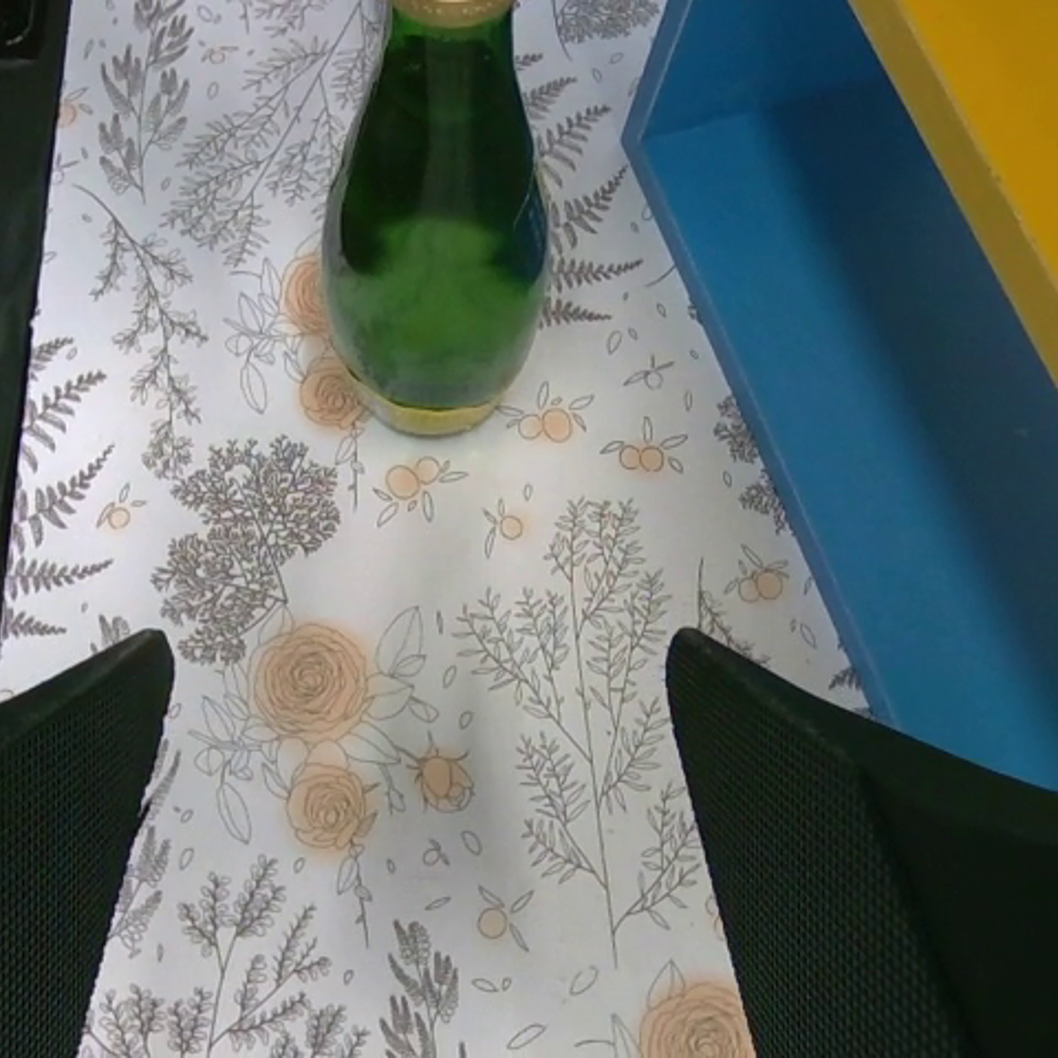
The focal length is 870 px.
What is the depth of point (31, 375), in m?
0.32
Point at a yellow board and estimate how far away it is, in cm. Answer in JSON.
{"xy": [1012, 87], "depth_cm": 18.8}
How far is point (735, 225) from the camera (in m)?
0.33
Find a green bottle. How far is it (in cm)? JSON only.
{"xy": [435, 214], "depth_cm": 20.1}
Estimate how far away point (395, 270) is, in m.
0.22
